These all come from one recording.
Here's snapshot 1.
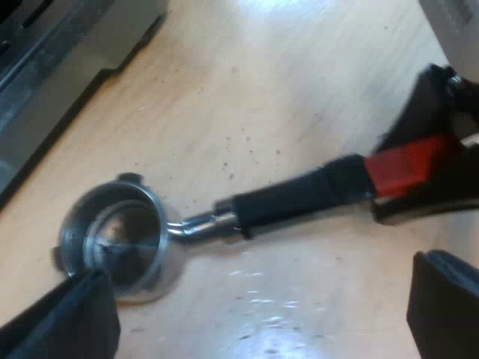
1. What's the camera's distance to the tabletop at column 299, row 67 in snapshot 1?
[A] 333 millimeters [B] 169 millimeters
A
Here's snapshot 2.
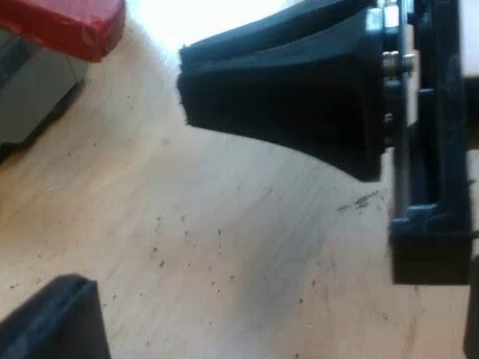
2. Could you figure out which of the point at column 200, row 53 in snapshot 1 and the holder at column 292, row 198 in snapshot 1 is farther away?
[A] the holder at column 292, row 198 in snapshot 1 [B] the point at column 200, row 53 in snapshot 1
B
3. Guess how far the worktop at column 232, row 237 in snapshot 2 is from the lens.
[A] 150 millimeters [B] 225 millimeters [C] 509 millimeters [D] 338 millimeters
D
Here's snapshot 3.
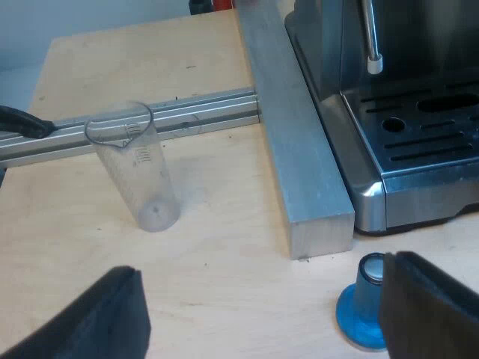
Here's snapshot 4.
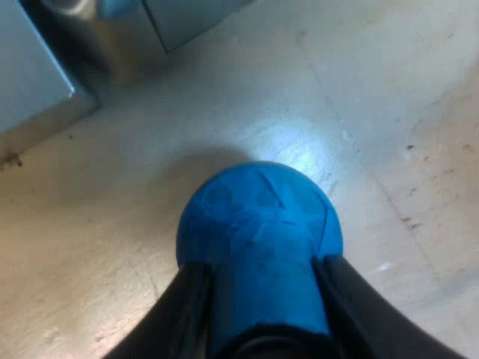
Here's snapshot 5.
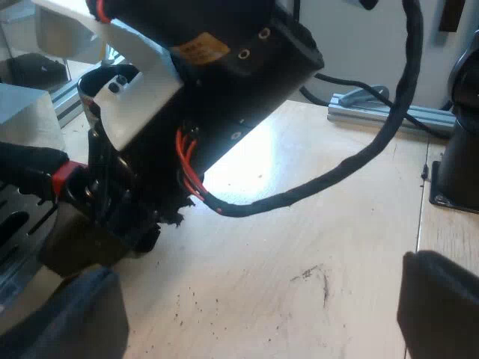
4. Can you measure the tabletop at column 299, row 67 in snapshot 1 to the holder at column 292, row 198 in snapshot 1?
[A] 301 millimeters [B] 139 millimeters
B
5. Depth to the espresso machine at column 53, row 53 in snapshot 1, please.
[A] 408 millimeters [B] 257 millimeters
B
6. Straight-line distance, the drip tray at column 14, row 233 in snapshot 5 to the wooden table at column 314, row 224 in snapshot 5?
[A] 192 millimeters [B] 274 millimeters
B
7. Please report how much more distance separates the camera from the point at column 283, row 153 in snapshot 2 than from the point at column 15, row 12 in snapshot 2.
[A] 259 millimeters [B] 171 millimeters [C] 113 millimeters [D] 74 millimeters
B
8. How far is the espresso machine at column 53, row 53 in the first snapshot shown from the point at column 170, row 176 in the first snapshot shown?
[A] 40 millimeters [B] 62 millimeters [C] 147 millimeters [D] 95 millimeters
D
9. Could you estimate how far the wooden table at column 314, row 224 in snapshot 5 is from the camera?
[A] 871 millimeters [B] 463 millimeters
B
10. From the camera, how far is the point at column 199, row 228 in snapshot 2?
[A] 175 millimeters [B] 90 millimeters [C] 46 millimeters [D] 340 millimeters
D
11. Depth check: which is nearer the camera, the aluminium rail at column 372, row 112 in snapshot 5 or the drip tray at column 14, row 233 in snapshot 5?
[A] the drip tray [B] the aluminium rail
A
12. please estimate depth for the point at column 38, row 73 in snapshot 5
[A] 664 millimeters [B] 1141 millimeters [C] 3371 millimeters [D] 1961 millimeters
A
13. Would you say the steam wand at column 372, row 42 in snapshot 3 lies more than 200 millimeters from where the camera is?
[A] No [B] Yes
B
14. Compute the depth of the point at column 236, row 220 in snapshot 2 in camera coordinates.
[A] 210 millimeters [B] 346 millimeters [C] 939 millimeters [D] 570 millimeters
B
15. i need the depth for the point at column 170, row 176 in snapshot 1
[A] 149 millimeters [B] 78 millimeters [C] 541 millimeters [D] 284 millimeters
D
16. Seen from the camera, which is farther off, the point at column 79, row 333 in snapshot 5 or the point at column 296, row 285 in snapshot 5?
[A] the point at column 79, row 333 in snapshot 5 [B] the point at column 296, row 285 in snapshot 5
B
